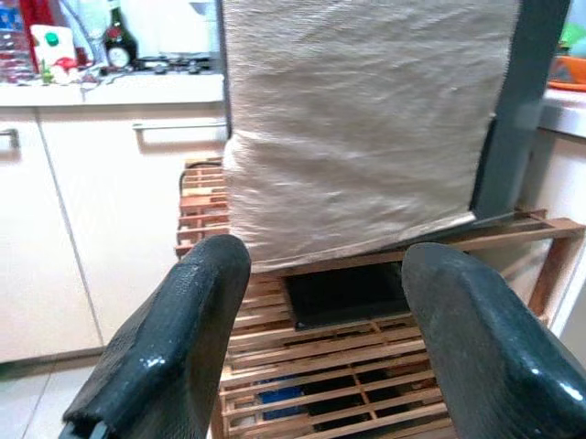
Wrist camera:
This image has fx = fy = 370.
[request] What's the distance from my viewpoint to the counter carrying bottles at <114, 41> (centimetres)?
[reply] 105.6 centimetres
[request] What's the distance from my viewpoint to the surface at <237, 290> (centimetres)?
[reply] 9.0 centimetres
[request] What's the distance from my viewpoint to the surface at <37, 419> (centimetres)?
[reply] 87.4 centimetres
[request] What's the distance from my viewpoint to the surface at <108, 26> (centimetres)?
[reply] 105.8 centimetres
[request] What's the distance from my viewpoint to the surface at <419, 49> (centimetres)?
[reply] 36.6 centimetres
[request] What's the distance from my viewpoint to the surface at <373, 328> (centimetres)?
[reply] 64.2 centimetres
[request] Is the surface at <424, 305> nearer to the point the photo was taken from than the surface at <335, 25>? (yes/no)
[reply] yes
